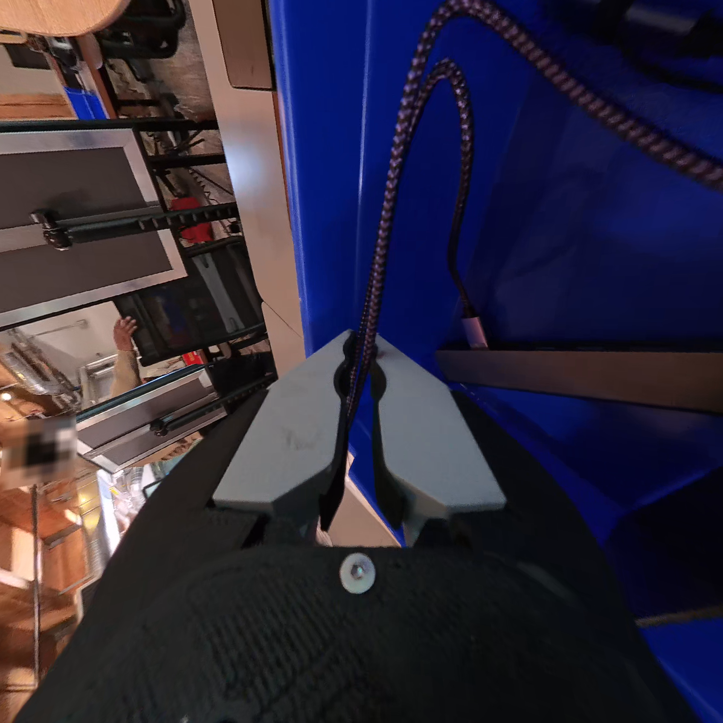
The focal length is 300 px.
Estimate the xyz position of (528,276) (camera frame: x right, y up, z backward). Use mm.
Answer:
(82, 42, -149)

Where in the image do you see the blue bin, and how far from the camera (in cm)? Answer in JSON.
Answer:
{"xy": [332, 196], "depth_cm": 10.6}

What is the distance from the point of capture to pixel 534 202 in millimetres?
134

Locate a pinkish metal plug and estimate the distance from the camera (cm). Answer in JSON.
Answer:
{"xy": [475, 332], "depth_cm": 17.4}

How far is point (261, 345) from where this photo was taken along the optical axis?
3.721 metres

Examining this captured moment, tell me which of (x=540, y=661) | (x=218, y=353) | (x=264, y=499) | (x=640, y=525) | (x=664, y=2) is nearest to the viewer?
(x=540, y=661)

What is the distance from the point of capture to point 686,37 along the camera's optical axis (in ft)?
0.272

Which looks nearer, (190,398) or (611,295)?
(611,295)

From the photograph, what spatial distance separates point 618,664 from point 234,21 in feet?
1.379

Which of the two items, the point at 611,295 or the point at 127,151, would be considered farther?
the point at 127,151

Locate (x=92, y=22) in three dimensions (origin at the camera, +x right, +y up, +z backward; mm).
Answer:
(-108, 136, -121)

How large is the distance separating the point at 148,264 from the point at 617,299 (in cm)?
67.5

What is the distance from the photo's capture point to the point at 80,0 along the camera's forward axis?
11.6 cm

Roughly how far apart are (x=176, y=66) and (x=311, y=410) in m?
3.500

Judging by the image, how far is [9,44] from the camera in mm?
2541

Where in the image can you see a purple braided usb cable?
(381, 234)

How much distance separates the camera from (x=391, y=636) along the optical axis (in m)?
0.043

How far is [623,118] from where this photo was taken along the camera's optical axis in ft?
0.198

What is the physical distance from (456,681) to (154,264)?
27.32 inches

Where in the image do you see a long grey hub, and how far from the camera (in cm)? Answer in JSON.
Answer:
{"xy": [586, 371], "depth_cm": 13.7}

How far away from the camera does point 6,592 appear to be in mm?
2930
